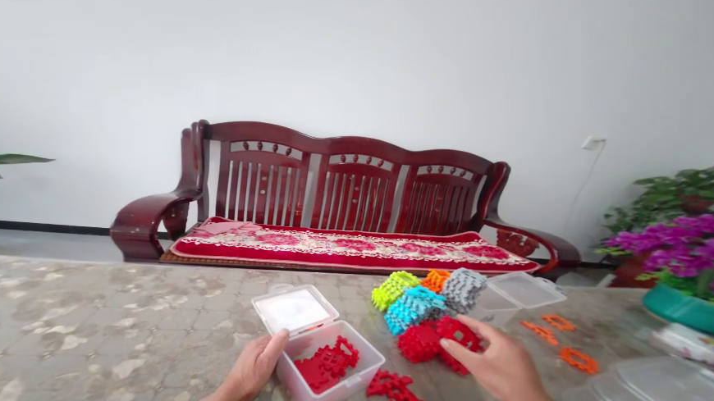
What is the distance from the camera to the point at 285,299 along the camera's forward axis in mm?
407

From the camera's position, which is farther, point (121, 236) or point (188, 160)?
point (188, 160)

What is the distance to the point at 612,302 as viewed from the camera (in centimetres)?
84.3

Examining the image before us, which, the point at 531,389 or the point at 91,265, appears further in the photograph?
the point at 91,265

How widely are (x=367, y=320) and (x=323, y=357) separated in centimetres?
15.3

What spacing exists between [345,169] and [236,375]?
1285 mm

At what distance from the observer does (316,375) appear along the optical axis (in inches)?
12.36

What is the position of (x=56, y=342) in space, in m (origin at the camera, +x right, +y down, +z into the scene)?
(-0.461, 0.285, 0.301)

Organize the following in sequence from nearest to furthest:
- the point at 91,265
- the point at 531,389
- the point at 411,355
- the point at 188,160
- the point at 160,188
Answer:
the point at 531,389
the point at 411,355
the point at 91,265
the point at 188,160
the point at 160,188

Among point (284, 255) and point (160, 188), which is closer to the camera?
point (284, 255)

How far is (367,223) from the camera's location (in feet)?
4.85

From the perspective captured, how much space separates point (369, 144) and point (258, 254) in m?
0.96

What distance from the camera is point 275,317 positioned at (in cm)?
35.6

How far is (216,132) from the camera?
4.047ft

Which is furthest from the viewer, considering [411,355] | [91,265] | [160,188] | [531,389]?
[160,188]

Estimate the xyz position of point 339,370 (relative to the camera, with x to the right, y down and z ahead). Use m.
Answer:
(-0.024, 0.334, 0.334)

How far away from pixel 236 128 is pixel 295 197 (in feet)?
1.67

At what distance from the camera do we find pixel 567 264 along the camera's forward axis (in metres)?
1.23

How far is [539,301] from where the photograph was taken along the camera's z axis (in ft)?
1.84

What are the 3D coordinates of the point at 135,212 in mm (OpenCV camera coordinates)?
(-715, 47, 758)

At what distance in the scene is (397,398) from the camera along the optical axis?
0.32m

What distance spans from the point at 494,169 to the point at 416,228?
0.61 metres

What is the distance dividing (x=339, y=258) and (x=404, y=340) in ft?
1.88
